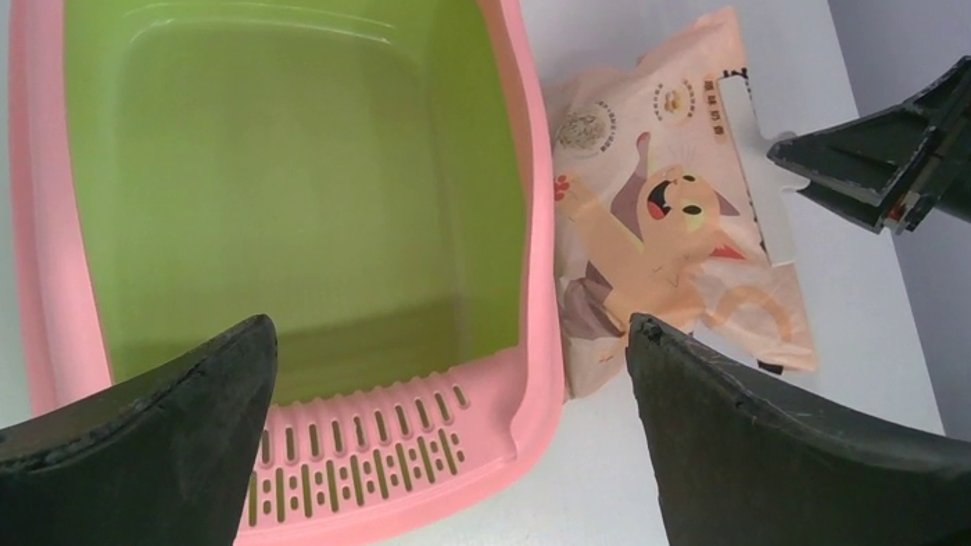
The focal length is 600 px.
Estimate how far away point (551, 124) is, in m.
0.470
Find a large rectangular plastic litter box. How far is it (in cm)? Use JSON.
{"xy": [279, 150], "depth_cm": 42.3}
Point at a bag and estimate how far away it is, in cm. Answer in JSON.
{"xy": [659, 247], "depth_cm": 43.7}
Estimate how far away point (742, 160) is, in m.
0.452
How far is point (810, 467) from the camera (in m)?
0.072
